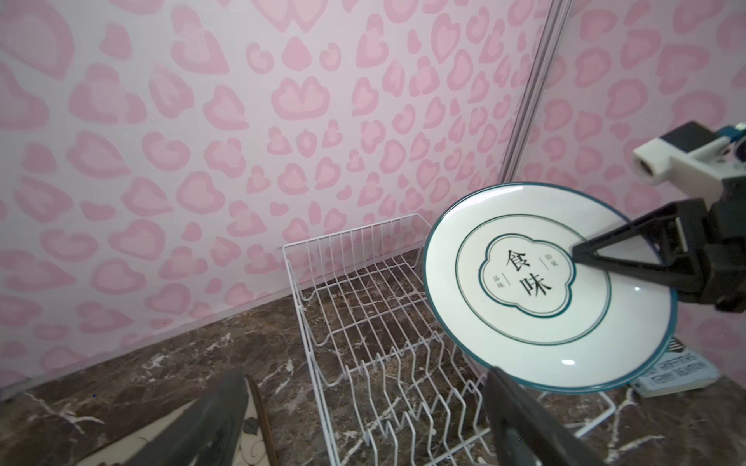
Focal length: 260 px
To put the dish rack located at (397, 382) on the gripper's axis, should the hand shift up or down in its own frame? down
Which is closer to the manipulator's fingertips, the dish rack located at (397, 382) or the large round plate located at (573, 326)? the large round plate
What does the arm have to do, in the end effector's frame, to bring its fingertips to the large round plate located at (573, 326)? right by 0.185 m, down by 0.082 m and forward by 0.105 m
